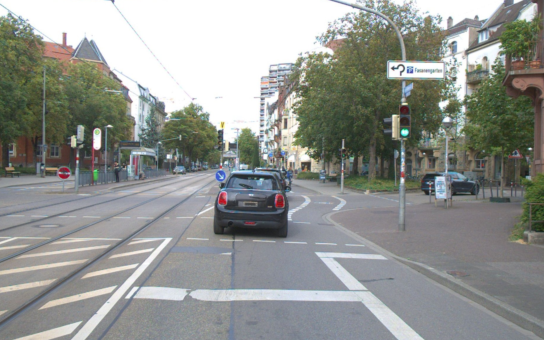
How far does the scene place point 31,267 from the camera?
280 inches

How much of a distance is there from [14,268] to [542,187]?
1033cm

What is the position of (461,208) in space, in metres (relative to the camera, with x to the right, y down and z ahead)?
(7.43, 1.45, 18.64)

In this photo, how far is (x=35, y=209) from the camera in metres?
15.8

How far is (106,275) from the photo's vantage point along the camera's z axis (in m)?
6.70

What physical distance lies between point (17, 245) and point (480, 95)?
21303mm

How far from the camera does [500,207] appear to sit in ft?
60.6

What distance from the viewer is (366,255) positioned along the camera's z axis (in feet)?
29.2

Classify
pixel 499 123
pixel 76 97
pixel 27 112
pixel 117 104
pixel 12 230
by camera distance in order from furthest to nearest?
pixel 117 104 > pixel 76 97 > pixel 27 112 > pixel 499 123 > pixel 12 230

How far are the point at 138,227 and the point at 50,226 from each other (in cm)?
213

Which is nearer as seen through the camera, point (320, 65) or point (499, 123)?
point (499, 123)

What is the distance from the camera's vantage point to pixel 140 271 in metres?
6.89

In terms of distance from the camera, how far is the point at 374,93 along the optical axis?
34062 mm

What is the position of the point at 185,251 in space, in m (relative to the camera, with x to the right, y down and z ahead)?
(-1.55, 1.39, 8.56)

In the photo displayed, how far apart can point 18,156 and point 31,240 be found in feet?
220

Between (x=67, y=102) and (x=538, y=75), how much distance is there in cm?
4757

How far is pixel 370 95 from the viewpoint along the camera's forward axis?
31.2m

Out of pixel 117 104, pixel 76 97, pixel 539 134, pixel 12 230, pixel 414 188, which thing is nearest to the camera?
pixel 12 230

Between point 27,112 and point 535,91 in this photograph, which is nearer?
point 535,91

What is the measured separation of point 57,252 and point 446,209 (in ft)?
48.3

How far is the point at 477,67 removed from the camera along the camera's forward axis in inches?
2165

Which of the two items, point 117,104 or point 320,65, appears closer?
point 320,65

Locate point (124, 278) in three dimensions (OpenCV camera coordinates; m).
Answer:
(-1.99, 1.39, 6.43)
